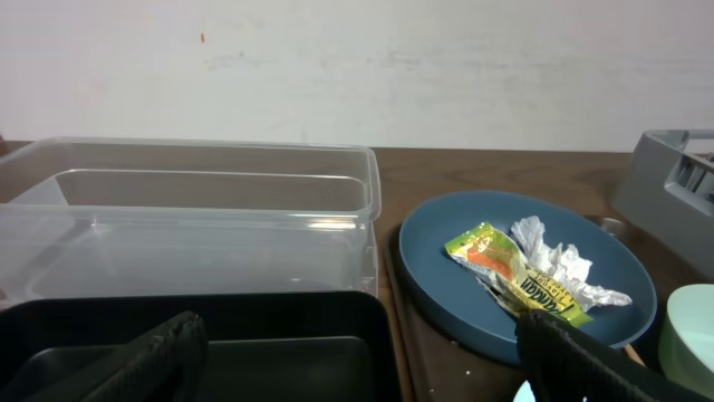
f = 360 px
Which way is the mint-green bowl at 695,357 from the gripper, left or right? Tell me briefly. Right, that's it.
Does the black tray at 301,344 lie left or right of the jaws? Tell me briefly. Left.
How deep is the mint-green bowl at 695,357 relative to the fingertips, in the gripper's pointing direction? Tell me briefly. Close to 9 centimetres.
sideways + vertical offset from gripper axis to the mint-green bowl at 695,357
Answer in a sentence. It's 21 centimetres right and 12 centimetres down in the gripper's frame.
